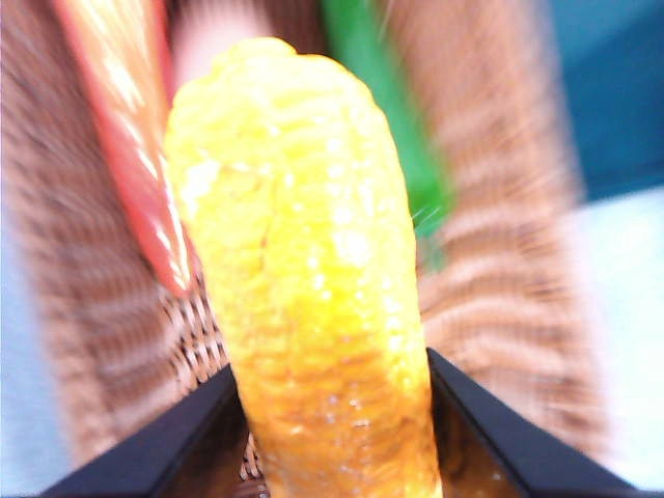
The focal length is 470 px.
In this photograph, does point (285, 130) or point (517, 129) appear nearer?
point (285, 130)

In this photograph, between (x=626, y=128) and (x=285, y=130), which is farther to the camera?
(x=626, y=128)

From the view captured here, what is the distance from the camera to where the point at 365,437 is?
0.084m

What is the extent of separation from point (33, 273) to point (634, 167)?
28.0 cm

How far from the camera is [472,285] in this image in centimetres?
22.1

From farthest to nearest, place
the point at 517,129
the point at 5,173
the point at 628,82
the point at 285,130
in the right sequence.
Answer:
1. the point at 628,82
2. the point at 517,129
3. the point at 5,173
4. the point at 285,130

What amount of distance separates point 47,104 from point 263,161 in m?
0.135

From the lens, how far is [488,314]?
0.218m

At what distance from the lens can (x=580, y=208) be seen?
0.818 feet

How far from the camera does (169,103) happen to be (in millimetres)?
181

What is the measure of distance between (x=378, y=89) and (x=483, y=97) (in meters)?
0.043

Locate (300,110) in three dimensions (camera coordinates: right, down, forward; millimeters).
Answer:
(-7, -24, 81)

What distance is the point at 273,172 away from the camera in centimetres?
7.9

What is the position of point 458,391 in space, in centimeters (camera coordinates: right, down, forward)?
(2.4, 2.9, 9.6)

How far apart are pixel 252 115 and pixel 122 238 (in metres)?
0.136

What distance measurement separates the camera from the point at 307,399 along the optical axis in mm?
83

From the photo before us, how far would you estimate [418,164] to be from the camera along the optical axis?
0.630ft
